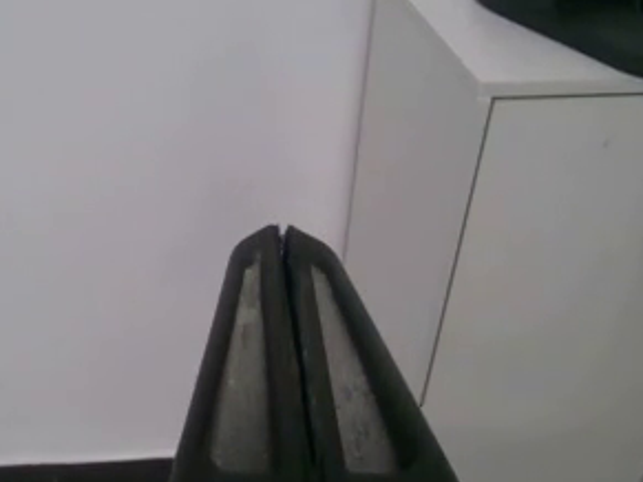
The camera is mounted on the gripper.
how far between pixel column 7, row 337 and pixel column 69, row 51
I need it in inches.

13.6 inches

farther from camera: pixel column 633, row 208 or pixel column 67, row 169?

pixel column 67, row 169

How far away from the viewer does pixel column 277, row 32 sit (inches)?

26.1 inches

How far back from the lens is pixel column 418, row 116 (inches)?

21.6 inches

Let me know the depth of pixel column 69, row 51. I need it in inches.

24.7 inches

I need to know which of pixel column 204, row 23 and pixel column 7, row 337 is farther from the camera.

pixel column 7, row 337

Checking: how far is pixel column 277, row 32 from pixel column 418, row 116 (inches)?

7.5 inches

